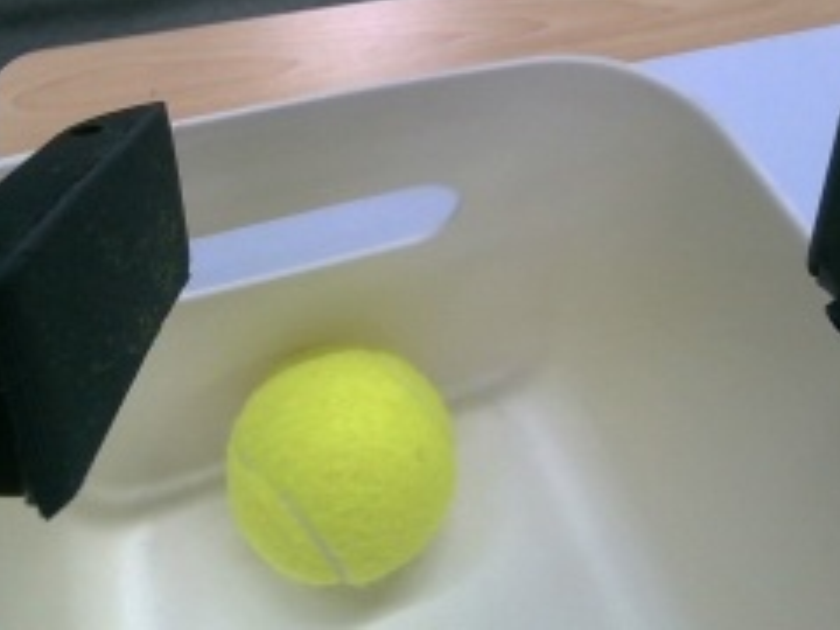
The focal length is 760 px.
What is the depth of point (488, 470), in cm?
26.0
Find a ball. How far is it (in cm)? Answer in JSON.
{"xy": [344, 467], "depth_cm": 20.5}
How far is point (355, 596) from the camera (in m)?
0.233
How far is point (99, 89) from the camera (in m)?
0.369
